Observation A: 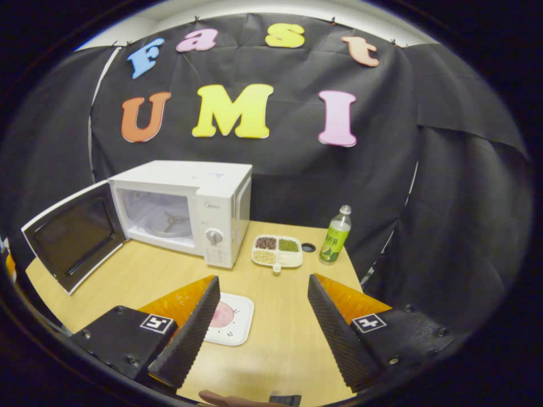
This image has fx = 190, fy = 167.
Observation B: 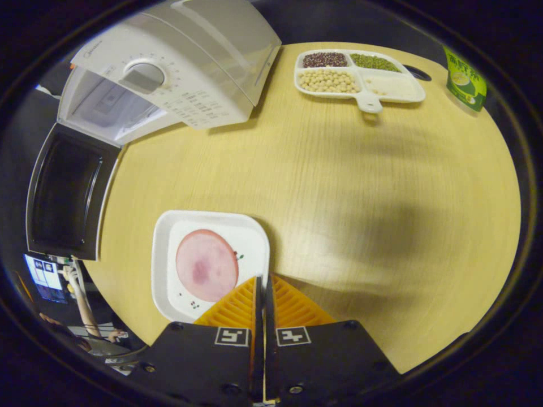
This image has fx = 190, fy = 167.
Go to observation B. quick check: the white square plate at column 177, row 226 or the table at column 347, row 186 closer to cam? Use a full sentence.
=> The white square plate at column 177, row 226 and the table at column 347, row 186 differ in depth, and the closer of them is the table.
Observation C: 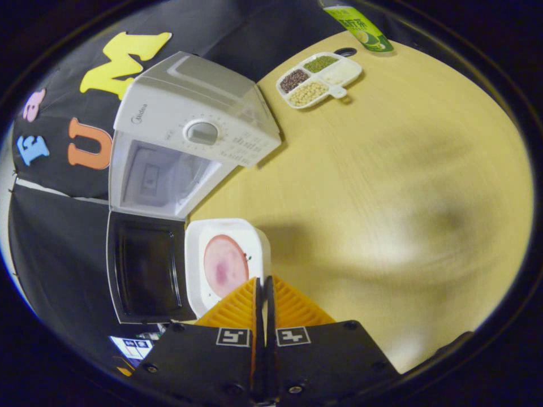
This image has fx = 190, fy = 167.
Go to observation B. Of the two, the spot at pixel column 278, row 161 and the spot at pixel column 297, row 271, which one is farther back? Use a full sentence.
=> As for the spot at pixel column 278, row 161 and the spot at pixel column 297, row 271, the farther away is the spot at pixel column 278, row 161.
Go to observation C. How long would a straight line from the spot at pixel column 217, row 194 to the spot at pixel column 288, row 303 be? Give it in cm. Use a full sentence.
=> As the crow flies, the spot at pixel column 217, row 194 to the spot at pixel column 288, row 303 is 35.2 cm.
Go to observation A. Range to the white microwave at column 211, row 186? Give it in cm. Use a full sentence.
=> The camera's distance to the white microwave at column 211, row 186 comes out to 40.5 cm.
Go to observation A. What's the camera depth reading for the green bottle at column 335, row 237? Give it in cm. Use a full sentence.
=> The green bottle at column 335, row 237 sits 46.9 cm from the camera.
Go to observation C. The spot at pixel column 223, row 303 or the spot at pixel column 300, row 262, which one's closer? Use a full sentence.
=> Comparing how far the spot at pixel column 300, row 262 and the spot at pixel column 223, row 303 are from the camera, the nearer is the spot at pixel column 223, row 303.
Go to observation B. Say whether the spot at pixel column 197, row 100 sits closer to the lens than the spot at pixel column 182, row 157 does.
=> yep
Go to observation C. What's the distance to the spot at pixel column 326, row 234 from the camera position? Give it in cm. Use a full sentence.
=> The spot at pixel column 326, row 234 is at a depth of 20.8 cm.
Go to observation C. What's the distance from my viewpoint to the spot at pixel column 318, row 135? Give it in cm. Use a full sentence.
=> The photo places the spot at pixel column 318, row 135 at a depth of 23.8 cm.
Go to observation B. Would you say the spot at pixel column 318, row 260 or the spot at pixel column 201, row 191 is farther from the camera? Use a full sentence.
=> Looking at the spot at pixel column 318, row 260 and the spot at pixel column 201, row 191, the one further back is the spot at pixel column 201, row 191.
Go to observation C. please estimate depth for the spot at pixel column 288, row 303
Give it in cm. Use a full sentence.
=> The depth of the spot at pixel column 288, row 303 is 10.1 cm.
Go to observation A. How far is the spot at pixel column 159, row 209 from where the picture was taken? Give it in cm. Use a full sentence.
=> The range from the camera to the spot at pixel column 159, row 209 is 58.7 cm.
